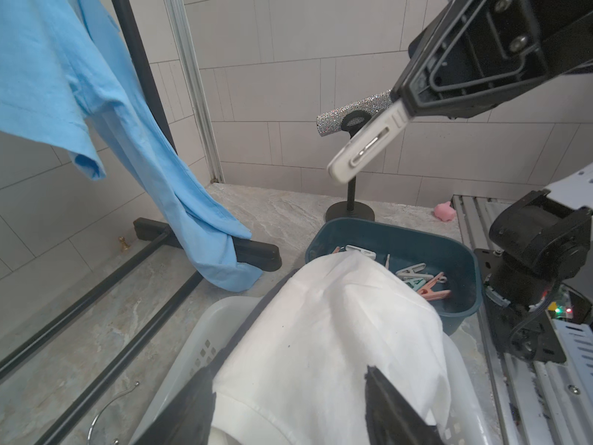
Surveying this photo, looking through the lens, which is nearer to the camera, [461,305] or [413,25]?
[461,305]

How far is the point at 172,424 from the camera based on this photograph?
62mm

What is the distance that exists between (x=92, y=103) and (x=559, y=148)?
768 millimetres

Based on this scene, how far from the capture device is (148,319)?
39.6 cm

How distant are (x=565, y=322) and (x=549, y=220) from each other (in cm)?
16.0

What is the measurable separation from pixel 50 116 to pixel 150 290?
374 millimetres

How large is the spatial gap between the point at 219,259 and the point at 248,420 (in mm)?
259

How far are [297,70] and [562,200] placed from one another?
1.852 ft

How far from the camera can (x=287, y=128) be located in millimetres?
717

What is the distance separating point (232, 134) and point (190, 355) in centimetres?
67.2

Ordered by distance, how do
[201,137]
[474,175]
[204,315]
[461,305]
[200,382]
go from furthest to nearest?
[201,137]
[474,175]
[461,305]
[204,315]
[200,382]

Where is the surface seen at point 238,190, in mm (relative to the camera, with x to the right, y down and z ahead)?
(-176, -87, 746)

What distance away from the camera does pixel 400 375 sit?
0.554ft

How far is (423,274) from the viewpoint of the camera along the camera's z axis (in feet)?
1.395

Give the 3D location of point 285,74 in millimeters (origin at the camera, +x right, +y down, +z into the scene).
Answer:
(-31, -354, 651)

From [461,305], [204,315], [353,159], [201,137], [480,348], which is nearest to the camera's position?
[353,159]

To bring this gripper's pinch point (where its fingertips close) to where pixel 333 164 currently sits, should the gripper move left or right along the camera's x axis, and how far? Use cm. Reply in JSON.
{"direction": "right", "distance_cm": 2.2}

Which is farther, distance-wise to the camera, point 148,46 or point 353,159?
point 148,46

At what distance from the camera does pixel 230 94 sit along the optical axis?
2.385 feet

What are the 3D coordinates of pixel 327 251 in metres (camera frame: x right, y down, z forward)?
(0.059, 0.053, 0.479)

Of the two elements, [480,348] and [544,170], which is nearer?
[480,348]

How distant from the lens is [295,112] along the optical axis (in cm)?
68.7

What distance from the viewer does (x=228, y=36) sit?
65.3 cm

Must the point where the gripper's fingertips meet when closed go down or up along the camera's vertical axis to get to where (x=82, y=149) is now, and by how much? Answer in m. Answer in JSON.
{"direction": "up", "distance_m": 0.097}

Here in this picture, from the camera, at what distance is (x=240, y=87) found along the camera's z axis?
0.706 metres

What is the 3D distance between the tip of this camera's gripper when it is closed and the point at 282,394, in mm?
119

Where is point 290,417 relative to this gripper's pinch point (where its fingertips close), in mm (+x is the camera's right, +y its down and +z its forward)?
(-2, 78, 82)
